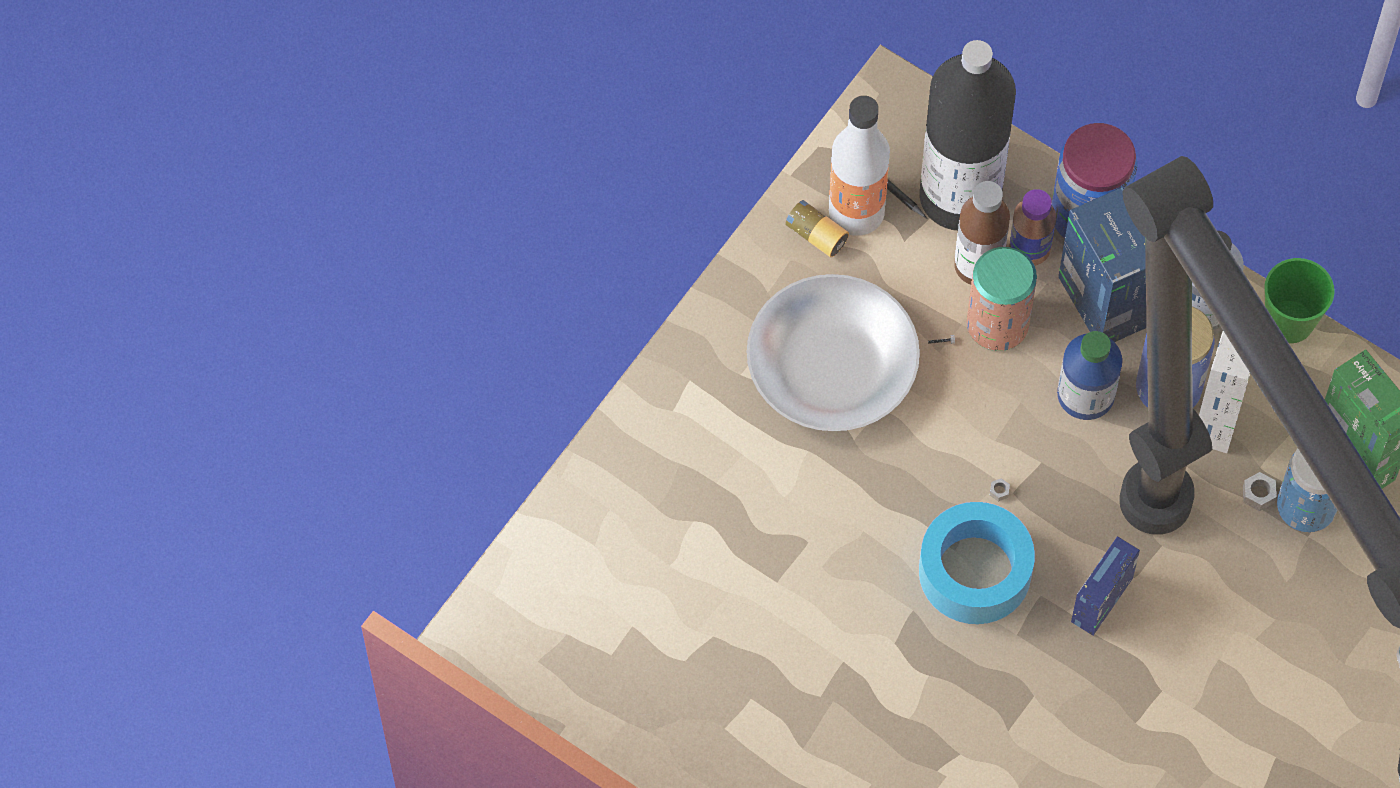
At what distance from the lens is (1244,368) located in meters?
4.159

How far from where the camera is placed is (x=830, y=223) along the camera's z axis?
4.399 meters

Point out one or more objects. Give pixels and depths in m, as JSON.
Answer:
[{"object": "box", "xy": [1105, 585], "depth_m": 4.177}]

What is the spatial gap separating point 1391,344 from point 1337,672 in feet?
3.984

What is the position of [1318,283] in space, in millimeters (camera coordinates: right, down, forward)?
(647, -116, 4342)

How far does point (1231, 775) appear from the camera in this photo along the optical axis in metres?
4.177

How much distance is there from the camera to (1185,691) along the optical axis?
4.215 m

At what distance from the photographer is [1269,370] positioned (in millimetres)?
3773

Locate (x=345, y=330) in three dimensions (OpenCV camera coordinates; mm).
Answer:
(-459, -82, 5372)

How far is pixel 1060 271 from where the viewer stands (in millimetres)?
4389

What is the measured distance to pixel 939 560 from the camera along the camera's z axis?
13.853 feet

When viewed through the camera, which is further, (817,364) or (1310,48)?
(1310,48)

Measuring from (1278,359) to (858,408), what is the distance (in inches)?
26.36

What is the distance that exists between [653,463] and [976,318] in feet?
1.211

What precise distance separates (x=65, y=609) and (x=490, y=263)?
713 mm

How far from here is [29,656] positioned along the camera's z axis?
5.187 m

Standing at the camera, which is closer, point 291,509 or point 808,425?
point 808,425
